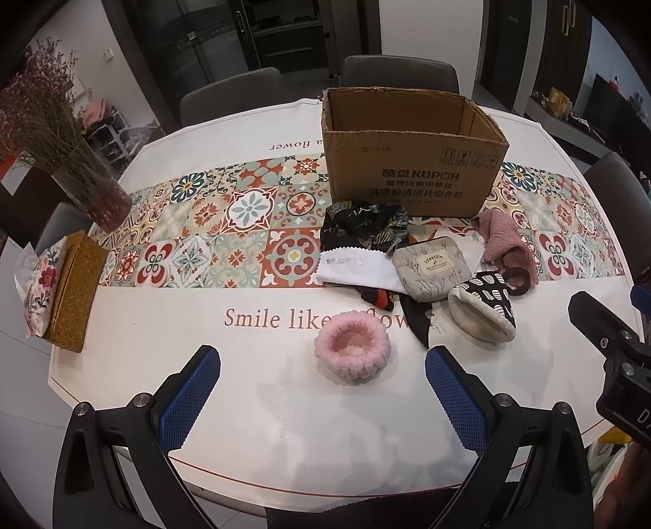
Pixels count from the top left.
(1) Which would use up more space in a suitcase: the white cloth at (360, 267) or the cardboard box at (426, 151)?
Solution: the cardboard box
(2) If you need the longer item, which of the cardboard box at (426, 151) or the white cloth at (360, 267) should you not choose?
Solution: the white cloth
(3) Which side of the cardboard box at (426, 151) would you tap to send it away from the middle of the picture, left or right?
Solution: left
